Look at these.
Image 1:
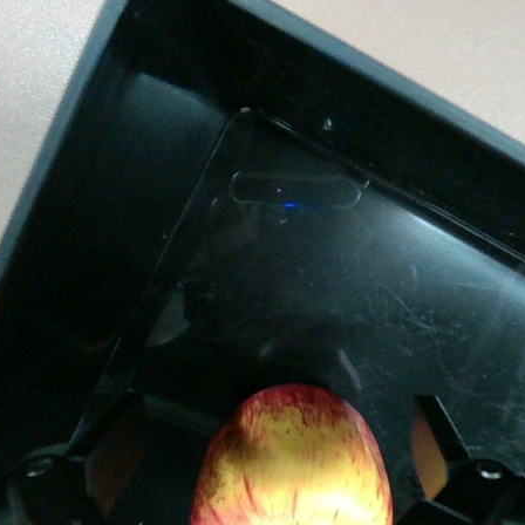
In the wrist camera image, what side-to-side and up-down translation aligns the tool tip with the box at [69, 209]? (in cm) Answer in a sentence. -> Adjust 4.2 centimeters to the left and 7.6 centimeters up.
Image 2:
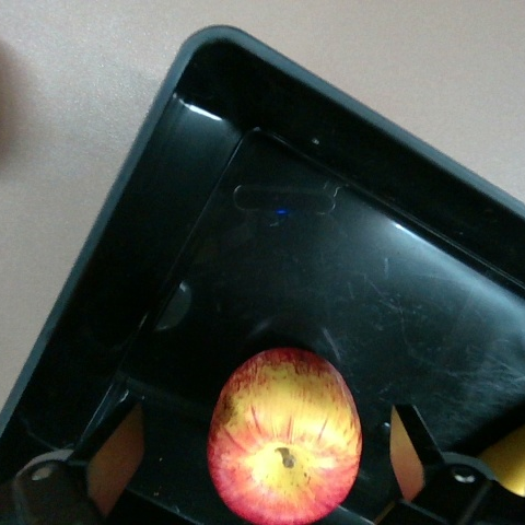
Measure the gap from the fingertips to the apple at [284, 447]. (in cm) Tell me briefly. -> 1.0 centimeters in a straight line.
